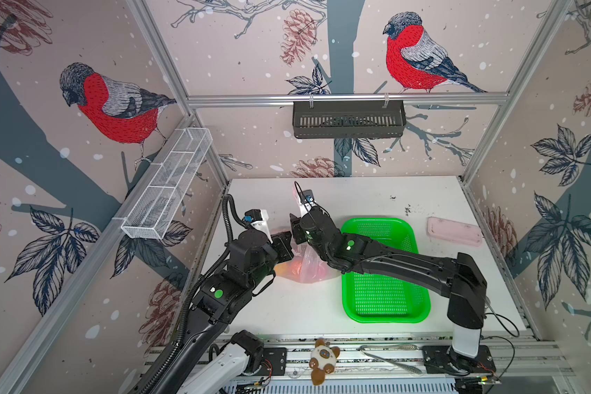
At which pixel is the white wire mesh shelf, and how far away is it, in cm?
(181, 159), 88.9 cm
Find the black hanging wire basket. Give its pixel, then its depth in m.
(307, 123), 0.963 m
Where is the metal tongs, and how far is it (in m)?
(409, 347), 0.771 m
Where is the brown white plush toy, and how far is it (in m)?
(324, 357), 0.726 m
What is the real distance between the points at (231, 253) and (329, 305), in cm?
47.6
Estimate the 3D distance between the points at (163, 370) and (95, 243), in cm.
38.5
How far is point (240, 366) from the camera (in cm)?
61.3
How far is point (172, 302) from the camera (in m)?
0.883
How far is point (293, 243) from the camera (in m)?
0.691
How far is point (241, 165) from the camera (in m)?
1.236
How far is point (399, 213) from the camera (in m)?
1.116
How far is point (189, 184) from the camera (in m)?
0.805
